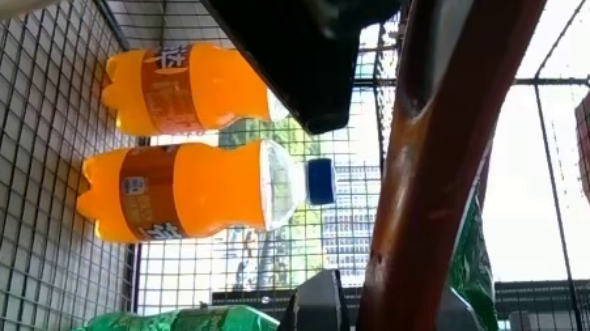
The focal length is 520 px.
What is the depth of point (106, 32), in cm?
37.4
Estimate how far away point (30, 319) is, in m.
0.271
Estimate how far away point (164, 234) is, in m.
0.330
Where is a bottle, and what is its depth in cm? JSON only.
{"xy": [185, 190], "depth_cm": 31.3}
